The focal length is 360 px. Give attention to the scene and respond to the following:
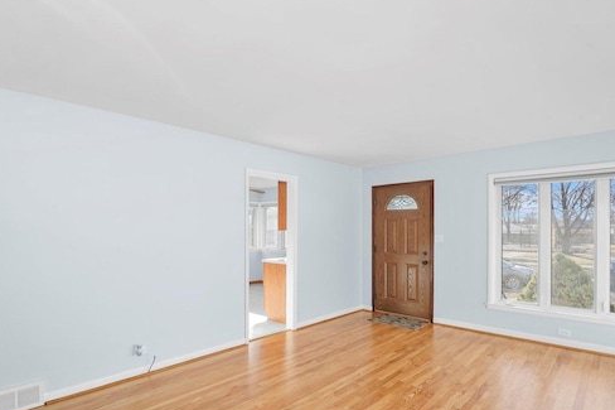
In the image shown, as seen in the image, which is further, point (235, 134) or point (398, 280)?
point (398, 280)

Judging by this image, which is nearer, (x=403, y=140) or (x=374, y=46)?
(x=374, y=46)

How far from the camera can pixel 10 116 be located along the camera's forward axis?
8.89ft

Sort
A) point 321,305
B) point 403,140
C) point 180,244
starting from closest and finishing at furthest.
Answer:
point 180,244 → point 403,140 → point 321,305

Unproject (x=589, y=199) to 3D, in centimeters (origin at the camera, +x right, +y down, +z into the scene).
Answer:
(321, -4, 426)

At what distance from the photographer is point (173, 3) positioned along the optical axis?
1746mm

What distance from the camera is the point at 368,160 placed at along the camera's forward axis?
558cm

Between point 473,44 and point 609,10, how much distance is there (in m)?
0.60

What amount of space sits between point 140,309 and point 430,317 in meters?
4.01

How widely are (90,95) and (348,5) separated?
7.22ft

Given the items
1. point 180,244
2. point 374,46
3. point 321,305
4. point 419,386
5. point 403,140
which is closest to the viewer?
point 374,46

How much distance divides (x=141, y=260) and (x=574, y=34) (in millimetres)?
3613

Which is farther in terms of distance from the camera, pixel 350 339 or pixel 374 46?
pixel 350 339

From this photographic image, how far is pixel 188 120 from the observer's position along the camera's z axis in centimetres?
354

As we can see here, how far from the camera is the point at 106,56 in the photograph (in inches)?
88.2

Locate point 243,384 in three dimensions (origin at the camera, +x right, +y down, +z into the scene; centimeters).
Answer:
(-58, 162, 311)

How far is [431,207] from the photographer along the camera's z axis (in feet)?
17.7

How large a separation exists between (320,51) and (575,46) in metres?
1.48

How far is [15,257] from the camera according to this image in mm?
2641

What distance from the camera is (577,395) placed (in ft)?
9.73

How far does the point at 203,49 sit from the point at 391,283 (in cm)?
464

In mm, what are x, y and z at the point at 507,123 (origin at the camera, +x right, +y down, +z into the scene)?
(1984, -801, 3737)

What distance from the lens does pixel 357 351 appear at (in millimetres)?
3997
